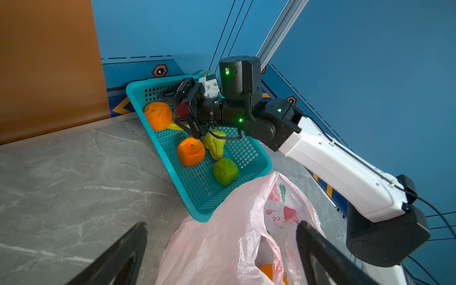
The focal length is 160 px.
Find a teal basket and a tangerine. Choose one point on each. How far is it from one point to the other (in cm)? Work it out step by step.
Teal basket: at (133, 87), depth ≈ 38.6 cm
Tangerine: at (158, 116), depth ≈ 41.7 cm
Gap in the image plane ≈ 7.7 cm
Depth gap = 41.7 - 38.6 = 3.1 cm
Straight-line distance = √(gap in the image plane² + depth gap²) = √(7.7² + 3.1²) = 8.3 cm
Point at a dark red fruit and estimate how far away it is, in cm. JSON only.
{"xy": [182, 109], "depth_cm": 33.2}
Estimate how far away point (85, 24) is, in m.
0.272
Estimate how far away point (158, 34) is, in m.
0.365
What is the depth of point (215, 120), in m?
0.325
